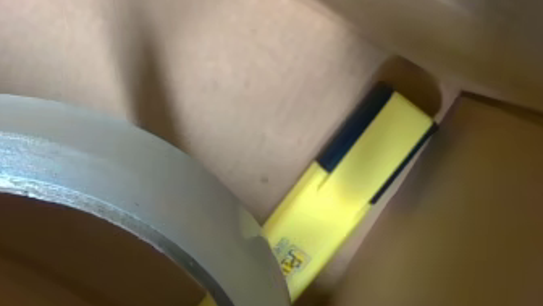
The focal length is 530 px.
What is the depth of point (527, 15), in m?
0.078
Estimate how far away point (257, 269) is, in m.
0.086
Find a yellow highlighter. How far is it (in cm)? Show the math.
Position in the image: (385, 131)
Endpoints: (310, 167), (365, 212)
Size in the image = √((365 − 310)² + (212 − 167)²) = 71 px
Actual size ≈ 2.3 cm
Depth = focal length × actual size ÷ size in the image = 530 × 2.3 ÷ 71 = 17.2 cm
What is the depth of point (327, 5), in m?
0.158
